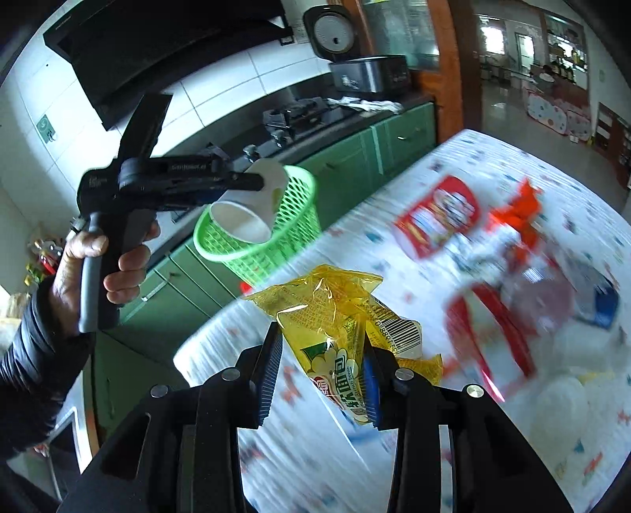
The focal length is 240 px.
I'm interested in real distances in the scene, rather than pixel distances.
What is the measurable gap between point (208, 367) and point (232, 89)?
1.082 m

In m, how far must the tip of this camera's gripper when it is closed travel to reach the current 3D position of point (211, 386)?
0.070

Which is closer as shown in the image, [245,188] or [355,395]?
[355,395]

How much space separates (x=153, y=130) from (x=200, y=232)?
0.338 metres

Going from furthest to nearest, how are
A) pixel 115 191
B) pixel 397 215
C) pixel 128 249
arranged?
1. pixel 397 215
2. pixel 128 249
3. pixel 115 191

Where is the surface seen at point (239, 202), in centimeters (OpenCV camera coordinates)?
(-7.4, -6.5, 22.5)

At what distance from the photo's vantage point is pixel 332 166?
2.395 ft

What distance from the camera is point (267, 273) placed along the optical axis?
1.464ft

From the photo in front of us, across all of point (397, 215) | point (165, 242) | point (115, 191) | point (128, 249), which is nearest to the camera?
point (115, 191)

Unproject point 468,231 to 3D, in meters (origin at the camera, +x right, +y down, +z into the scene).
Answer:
(0.184, -0.044, 0.247)

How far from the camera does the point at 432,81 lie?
72.1 cm

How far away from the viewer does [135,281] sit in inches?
6.77

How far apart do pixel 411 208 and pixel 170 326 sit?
0.802 meters

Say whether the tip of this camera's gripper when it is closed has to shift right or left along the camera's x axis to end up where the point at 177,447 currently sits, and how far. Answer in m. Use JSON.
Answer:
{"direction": "left", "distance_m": 0.041}

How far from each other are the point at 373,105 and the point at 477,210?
2.240 ft

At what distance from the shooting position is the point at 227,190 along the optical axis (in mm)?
228

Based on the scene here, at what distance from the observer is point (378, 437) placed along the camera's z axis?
153mm

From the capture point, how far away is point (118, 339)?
0.606 meters

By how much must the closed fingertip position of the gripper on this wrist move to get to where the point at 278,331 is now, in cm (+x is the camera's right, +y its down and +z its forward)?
(-1.9, -0.7, -1.6)

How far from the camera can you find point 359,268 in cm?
30.9

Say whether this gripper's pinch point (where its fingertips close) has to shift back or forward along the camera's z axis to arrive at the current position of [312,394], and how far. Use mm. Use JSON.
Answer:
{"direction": "forward", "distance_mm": 100}

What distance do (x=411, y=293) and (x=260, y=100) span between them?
3.563 ft

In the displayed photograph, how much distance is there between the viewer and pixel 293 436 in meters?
0.205

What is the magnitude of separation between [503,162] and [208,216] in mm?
653

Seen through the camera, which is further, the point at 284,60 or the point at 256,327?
the point at 284,60

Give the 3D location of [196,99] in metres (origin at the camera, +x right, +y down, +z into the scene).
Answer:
(-0.500, -0.715, 0.754)

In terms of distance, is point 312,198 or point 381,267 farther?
point 312,198
